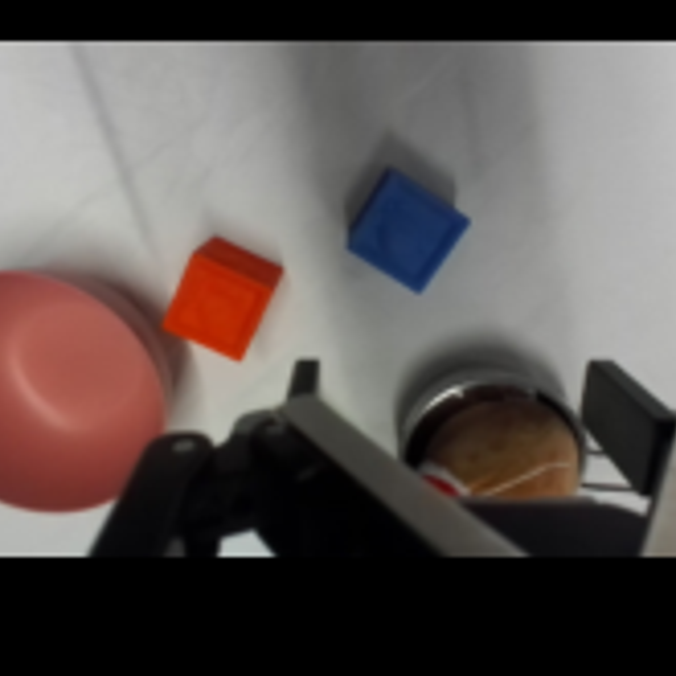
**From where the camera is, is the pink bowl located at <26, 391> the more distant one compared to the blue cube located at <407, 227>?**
yes

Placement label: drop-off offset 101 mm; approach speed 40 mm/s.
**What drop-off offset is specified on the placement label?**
The specified drop-off offset is 101 mm.

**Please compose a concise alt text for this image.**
A robotic gripper above a pale surface holding a red block, a blue block, a pink rounded object and a metal-rimmed round container.

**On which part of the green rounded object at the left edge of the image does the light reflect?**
The rounded object at the left edge is pink rather than green, and a pale highlight is visible on the left part of its surface.

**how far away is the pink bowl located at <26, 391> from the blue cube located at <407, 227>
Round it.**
31 centimeters

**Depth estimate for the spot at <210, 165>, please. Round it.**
33 centimeters

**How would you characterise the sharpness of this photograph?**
The photograph is somewhat blurry, with soft edges and little fine detail.

